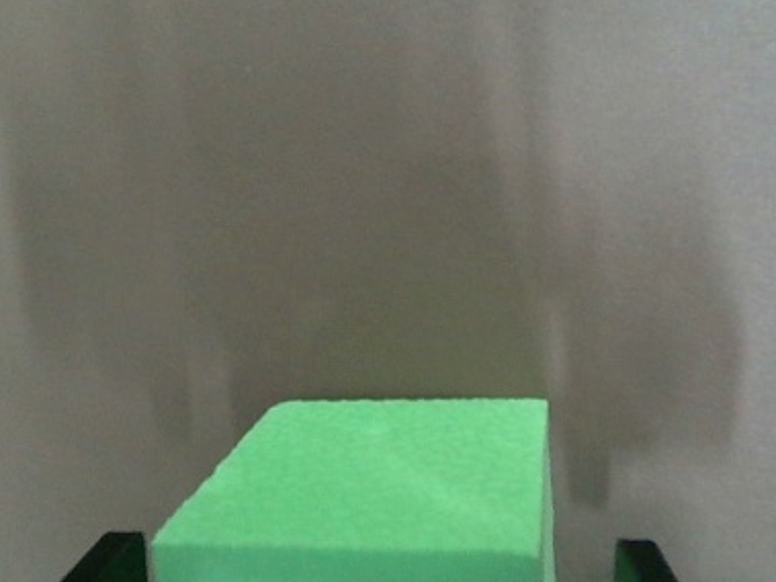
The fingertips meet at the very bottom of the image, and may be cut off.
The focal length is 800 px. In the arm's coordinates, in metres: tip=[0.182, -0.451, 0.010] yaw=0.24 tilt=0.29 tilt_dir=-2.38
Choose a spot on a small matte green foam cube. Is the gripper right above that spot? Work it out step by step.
Small matte green foam cube: at (355, 572)
Going straight down, the gripper lands at: (382, 579)
Offset right in the image: about 0.011 m (measured parallel to the ground, though from here the point appears left of the landing spot)
Offset up in the image: about 0.030 m
Image right, in the arm's axes = (cos(yaw), sin(yaw)) = (cos(0.24), sin(0.24)) = (0.971, 0.238)
Image up, in the arm's axes = (-sin(yaw), cos(yaw)) = (-0.238, 0.971)
Move = offset right * image right + offset up * image up = 0.011 * (0.971, 0.238) + 0.030 * (-0.238, 0.971) = (0.004, 0.032) m
Goal = tip + move = (0.182, -0.451) + (0.004, 0.032) = (0.186, -0.419) m
Length of the move = sqrt(0.004^2 + 0.032^2) = 0.032 m
Lined up (within 0.02 m)? 0.032 >= 0.02, so no
